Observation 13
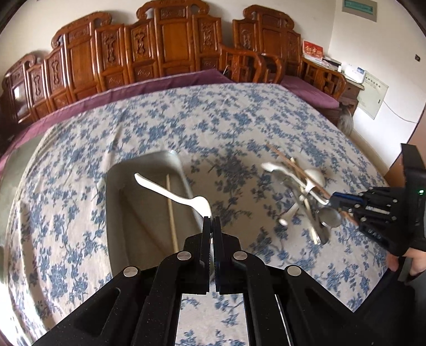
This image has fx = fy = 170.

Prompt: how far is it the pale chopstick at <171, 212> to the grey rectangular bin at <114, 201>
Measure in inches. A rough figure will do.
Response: 4 inches

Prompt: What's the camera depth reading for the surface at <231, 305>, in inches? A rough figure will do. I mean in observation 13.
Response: 7 inches

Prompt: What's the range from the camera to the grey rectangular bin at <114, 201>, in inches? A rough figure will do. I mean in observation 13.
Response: 9 inches

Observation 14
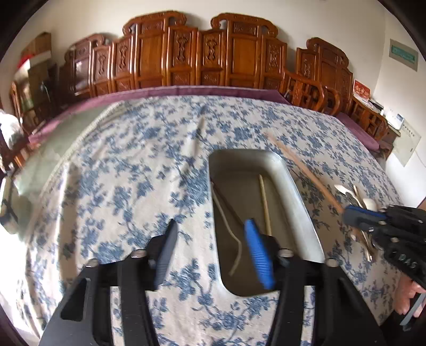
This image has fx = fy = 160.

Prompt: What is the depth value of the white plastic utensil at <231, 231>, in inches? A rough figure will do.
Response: 9 inches

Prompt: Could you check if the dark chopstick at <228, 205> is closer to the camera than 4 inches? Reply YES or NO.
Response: NO

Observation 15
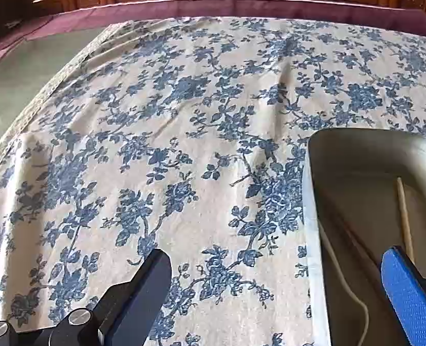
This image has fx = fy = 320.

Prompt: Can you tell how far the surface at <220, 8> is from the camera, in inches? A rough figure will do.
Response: 38 inches

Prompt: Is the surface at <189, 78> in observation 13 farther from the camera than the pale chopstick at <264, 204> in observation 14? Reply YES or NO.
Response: YES

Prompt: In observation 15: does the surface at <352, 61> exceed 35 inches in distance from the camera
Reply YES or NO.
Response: NO

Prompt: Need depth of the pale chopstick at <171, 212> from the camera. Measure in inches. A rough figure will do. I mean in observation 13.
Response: 10 inches

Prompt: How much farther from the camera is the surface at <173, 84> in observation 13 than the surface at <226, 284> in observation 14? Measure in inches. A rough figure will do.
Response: 30 inches

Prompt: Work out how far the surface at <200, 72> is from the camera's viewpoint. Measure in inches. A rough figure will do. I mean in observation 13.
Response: 43 inches

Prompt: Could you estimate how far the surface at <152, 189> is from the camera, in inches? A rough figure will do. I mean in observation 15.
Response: 12 inches

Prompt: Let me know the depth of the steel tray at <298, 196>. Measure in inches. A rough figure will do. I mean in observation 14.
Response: 8 inches

